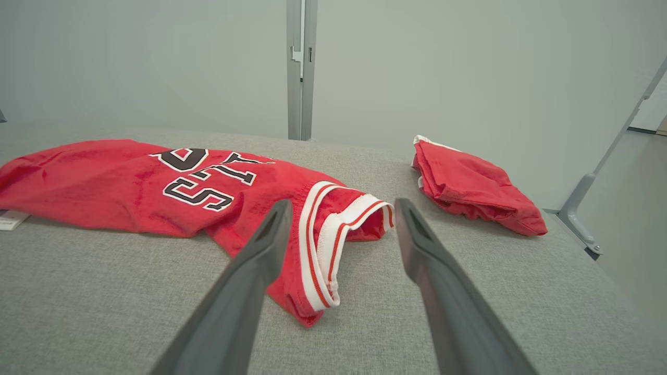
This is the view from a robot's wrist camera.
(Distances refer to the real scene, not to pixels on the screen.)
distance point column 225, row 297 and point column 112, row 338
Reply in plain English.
Somewhere around 18.7 cm.
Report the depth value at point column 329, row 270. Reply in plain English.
Roughly 18.7 cm.
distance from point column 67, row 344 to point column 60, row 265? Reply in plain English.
My estimate is 7.7 cm.
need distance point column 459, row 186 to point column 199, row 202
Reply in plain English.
Looks like 28.2 cm.
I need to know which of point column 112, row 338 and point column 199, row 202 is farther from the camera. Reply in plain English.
Point column 199, row 202 is deeper.
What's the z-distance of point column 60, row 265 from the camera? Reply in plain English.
The camera is 20.9 cm from point column 60, row 265.
